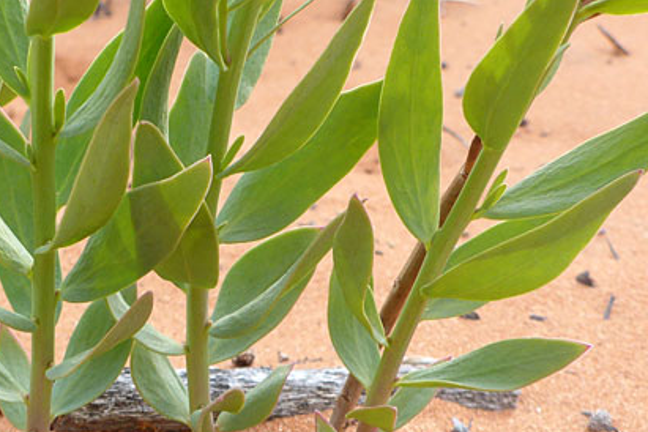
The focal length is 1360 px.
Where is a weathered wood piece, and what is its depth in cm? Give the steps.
Pixel: (292, 402)
Edge pixels: (55, 421), (516, 393)
Apparent size = √((516 - 55)² + (421 - 393)²) = 462 px
Physical size ≈ 11.2 cm
Depth = focal length · physical size / apparent size = 1360 · 11.2 / 462 = 33.0 cm
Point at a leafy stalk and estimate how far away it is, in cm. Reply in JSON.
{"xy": [201, 297], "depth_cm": 27.4}
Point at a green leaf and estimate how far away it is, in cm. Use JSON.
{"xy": [413, 112], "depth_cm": 25.7}
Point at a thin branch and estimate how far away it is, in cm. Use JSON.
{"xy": [391, 312], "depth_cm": 29.3}
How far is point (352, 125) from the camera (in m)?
0.27
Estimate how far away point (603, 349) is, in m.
0.39
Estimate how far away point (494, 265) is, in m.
0.25
